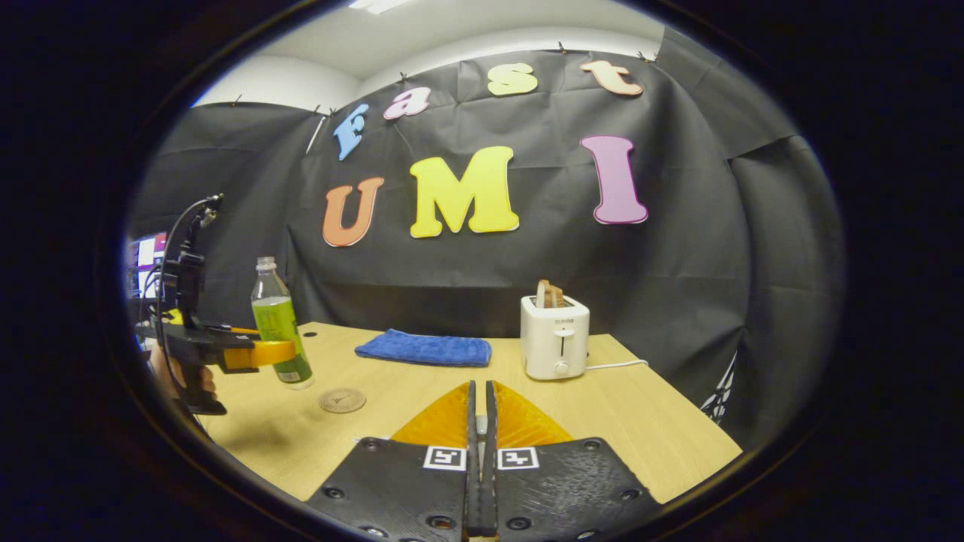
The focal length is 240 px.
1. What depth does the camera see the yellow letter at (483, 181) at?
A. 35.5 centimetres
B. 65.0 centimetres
B.
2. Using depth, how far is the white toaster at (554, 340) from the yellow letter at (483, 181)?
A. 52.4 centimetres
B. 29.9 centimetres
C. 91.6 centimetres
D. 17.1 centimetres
A.
